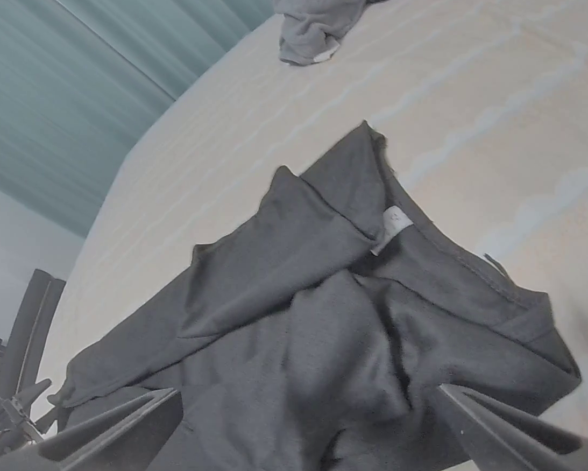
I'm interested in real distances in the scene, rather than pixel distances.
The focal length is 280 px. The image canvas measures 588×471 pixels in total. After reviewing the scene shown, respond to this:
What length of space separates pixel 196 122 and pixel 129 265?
15.61 inches

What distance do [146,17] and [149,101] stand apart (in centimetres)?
47.6

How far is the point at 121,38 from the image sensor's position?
1175mm

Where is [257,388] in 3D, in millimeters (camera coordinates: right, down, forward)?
(-20, 84, 140)

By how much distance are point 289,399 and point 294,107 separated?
32.5cm

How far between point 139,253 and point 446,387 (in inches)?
18.99

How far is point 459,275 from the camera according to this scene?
12.2 centimetres

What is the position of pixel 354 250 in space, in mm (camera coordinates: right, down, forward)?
(33, 8, 150)

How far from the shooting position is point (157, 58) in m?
1.291

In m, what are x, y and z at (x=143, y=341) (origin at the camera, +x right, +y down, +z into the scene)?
(-0.162, 0.110, 0.264)

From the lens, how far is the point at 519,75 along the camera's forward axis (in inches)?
6.22

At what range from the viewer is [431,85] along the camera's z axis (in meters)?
0.210

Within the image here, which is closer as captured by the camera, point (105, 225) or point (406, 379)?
point (406, 379)

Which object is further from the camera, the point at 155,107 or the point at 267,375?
the point at 155,107

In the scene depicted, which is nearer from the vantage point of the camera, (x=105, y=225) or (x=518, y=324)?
(x=518, y=324)

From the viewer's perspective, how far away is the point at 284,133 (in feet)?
1.038

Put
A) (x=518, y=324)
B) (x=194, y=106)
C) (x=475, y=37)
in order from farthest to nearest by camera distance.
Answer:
(x=194, y=106), (x=475, y=37), (x=518, y=324)

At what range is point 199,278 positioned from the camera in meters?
0.234

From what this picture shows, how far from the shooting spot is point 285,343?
0.151 metres

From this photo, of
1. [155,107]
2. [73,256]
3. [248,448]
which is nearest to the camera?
[248,448]

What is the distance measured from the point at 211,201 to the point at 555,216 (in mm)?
336

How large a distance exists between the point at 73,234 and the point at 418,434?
117.47 inches

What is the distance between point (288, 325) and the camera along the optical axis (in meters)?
0.156
